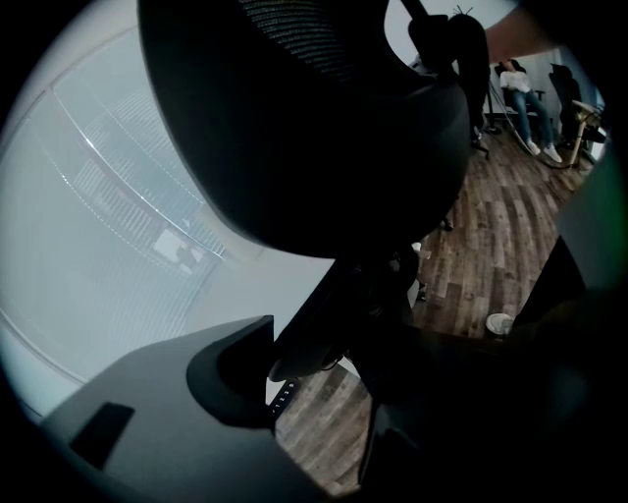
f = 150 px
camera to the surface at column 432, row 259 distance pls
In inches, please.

37.1 inches

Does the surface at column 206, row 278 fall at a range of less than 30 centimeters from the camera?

no

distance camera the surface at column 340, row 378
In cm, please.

80.8 centimeters

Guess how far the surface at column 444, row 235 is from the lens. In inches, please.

38.1 inches

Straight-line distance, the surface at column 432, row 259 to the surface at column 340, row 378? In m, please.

1.078 meters

